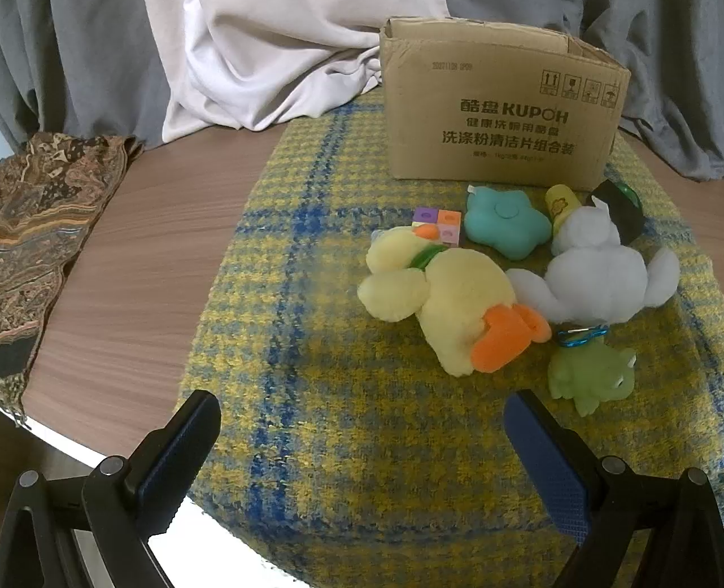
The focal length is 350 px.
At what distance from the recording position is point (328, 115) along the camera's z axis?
0.47 meters

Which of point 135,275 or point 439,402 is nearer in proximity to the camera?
point 439,402

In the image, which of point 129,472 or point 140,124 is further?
point 140,124

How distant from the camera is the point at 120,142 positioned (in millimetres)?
515

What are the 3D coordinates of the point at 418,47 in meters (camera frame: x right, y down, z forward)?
(0.046, -0.199, 0.227)

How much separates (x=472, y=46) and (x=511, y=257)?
0.588ft

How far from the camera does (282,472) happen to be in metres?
0.19

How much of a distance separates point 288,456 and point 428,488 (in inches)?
3.47

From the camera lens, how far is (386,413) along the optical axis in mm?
208

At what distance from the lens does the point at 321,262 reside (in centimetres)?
29.0

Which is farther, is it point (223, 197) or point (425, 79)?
point (223, 197)

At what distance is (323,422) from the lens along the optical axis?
0.683ft

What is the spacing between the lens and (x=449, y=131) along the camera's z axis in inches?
11.42

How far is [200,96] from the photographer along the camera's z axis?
0.46 metres

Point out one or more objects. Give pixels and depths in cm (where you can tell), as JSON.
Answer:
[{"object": "patterned brown scarf", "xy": [21, 248]}, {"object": "open cardboard box", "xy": [501, 108], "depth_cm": 25.9}, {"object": "yellow bottle", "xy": [561, 201], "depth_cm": 26.7}, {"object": "white plush", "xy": [598, 271], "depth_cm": 19.4}, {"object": "yellow duck plush", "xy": [445, 299], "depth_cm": 18.7}, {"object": "green frog toy", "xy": [589, 375], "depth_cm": 17.3}]

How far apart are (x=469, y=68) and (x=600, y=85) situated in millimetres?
125

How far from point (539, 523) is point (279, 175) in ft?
1.35

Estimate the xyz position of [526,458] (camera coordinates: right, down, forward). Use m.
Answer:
(0.050, 0.050, 0.088)
